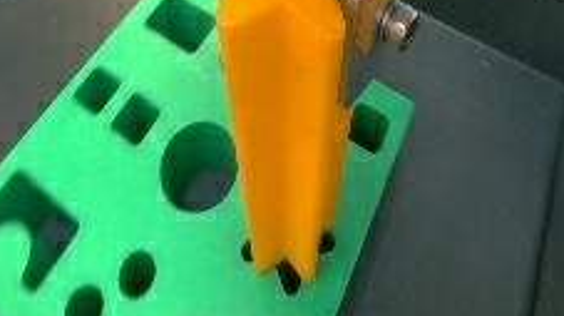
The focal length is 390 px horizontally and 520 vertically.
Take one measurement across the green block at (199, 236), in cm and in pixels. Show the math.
True size ≈ 22.8 cm
Edges: (25, 136), (333, 313)
Apparent size = √((333 − 25)² + (313 − 136)²) = 355 px
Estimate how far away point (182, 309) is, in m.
0.220
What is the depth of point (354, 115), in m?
0.293
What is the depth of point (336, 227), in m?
0.241
